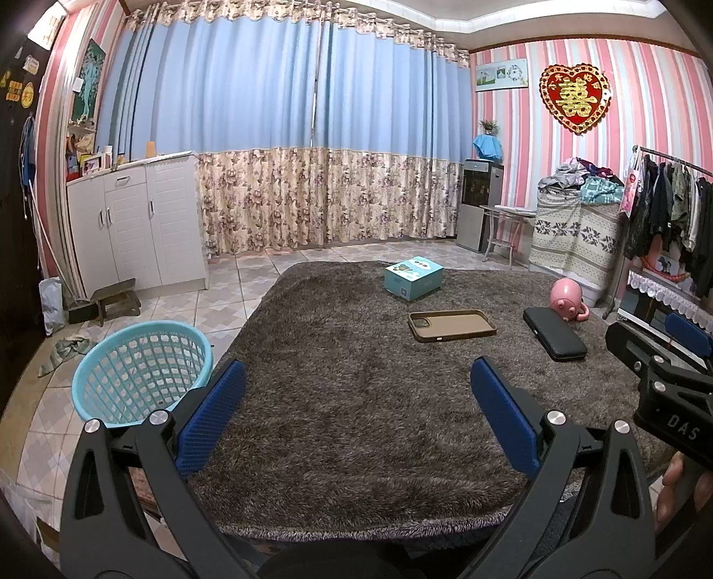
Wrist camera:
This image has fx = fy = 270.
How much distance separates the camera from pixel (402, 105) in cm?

Depth: 238 cm.

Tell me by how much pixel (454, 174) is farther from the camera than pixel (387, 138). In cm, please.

Something like 40 cm.

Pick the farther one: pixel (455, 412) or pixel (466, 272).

Pixel (466, 272) is deeper.

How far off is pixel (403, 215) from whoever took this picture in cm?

Estimated at 288 cm.

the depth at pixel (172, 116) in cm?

It's 149 cm away.

